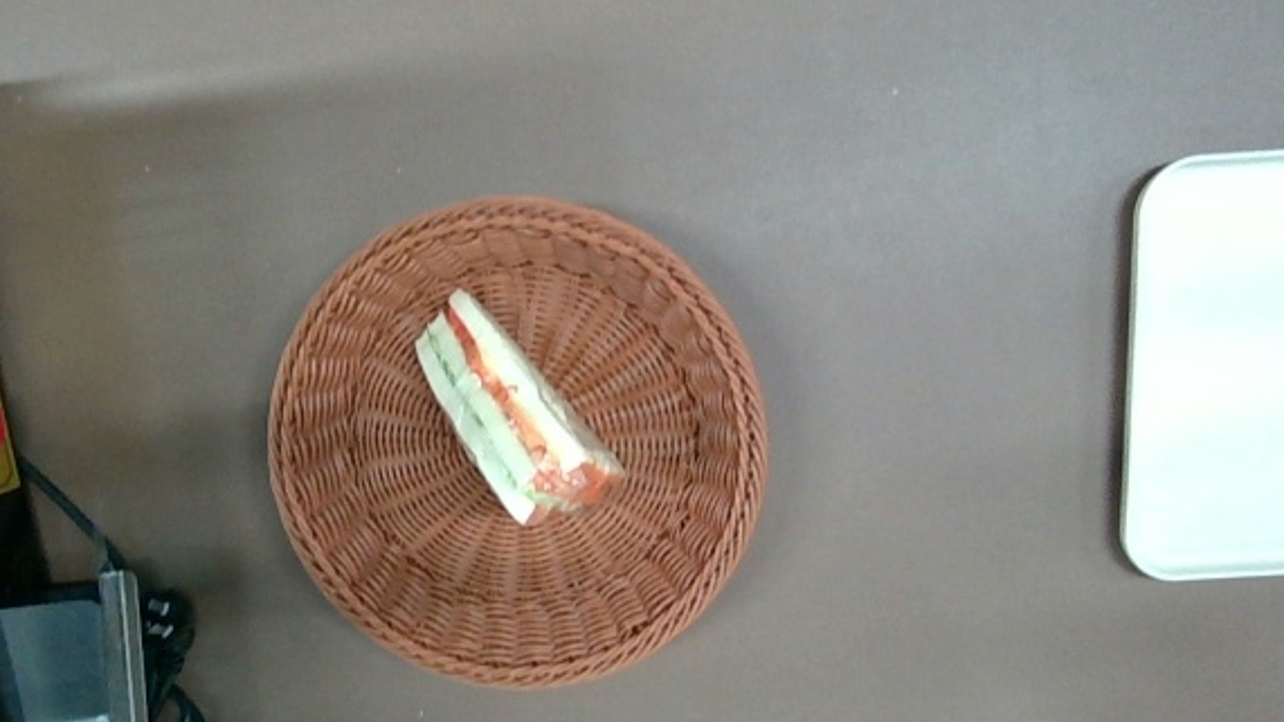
<question>Find any tray. Give the pixel, then the depth in inches.</question>
<answer><1210, 381>, 21.4 inches</answer>
